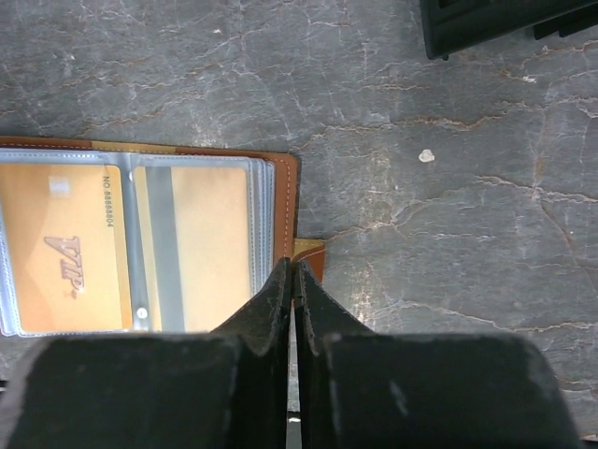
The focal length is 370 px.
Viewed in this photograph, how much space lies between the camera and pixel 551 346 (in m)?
0.195

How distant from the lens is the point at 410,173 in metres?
0.177

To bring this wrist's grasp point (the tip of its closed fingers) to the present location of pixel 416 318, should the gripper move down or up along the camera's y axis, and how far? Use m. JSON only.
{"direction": "down", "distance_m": 0.032}

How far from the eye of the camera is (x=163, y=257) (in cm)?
18.5

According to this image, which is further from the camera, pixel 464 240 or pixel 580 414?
pixel 580 414

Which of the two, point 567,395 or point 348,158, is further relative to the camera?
point 567,395

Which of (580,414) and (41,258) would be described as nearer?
(41,258)

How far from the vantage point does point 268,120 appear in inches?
6.83

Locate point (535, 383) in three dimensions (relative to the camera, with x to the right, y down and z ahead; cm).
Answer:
(2.1, 1.4, 3.2)

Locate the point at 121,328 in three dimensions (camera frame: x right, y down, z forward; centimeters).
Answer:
(-9.4, 5.5, 19.3)

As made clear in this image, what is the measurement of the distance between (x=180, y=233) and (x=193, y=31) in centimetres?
9.4

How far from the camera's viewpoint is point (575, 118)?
0.167m

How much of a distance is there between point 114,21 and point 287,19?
79 mm

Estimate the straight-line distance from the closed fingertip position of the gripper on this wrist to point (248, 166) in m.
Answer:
0.056

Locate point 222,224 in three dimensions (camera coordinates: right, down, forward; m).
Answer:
(-0.036, 0.000, 0.176)

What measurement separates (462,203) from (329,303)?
11.2 cm

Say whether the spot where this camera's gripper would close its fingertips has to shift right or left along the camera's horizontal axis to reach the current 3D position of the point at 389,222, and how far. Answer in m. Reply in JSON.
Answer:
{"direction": "right", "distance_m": 0.048}

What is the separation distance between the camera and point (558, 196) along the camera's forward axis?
176 millimetres

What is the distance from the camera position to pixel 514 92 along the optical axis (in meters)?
0.166

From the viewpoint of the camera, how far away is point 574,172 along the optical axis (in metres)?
0.173

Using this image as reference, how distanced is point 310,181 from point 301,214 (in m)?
0.017

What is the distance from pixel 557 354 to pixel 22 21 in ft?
1.031

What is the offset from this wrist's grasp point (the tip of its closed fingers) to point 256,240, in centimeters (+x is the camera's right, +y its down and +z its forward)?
(-1.8, -1.0, 3.2)

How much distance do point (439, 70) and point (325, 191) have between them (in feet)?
0.247

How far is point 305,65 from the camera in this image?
0.167 metres
